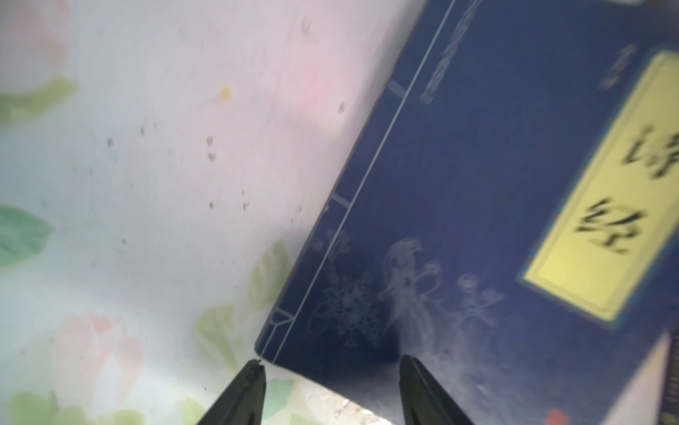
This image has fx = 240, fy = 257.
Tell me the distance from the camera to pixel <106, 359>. Around 10.5 cm
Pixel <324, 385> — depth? Around 10.8 cm
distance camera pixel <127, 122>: Around 10.3 cm
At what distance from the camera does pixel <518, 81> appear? Around 9.4 cm
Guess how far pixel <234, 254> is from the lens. Around 10.7 cm
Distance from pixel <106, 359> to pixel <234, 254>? Around 7.0 cm
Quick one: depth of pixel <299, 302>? Around 10.6 cm
